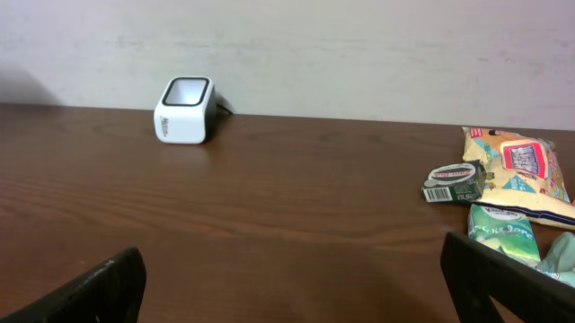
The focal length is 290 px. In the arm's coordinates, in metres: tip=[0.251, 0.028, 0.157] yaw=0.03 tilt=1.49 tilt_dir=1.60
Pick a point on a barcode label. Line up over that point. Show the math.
Barcode label: at (436, 194)
Where the gripper would land: below the image
Offset right in the image: about 0.191 m
Offset up in the image: about 0.231 m
Image right, in the arm's axes = (cos(yaw), sin(yaw)) = (cos(0.03), sin(0.03)) = (1.000, 0.030)
Image up, in the arm's axes = (-sin(yaw), cos(yaw)) = (-0.030, 1.000)
Move = offset right * image right + offset up * image up = 0.191 * (1.000, 0.030) + 0.231 * (-0.030, 1.000) = (0.184, 0.237) m
New position = tip + move = (0.251, 0.028) + (0.184, 0.237) = (0.435, 0.265) m
Distance to move = sqrt(0.184^2 + 0.237^2) = 0.300 m
Lined up already (within 0.02 m)? 0.300 >= 0.02, so no
